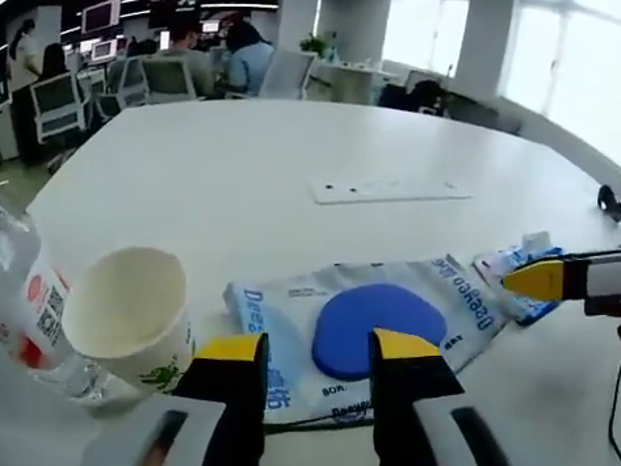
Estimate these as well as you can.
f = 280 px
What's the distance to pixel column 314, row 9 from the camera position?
The depth is 4137 mm.

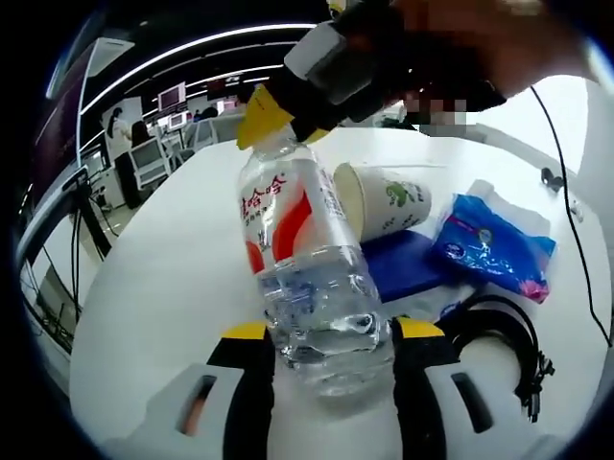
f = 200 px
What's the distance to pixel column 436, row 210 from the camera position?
The depth is 262 mm.

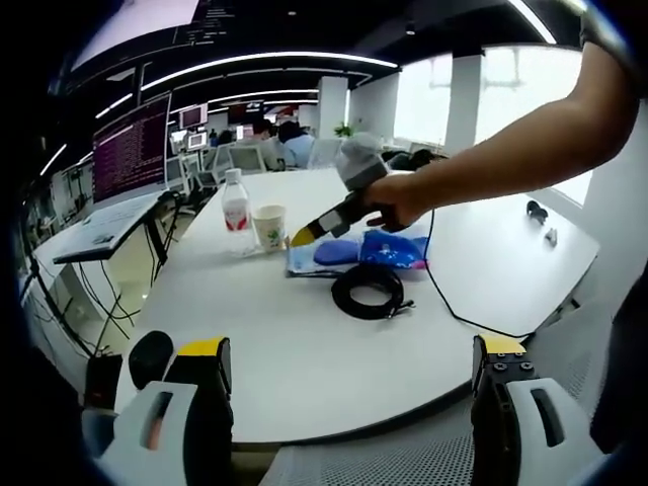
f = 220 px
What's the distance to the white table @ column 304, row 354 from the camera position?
The depth is 244 mm.

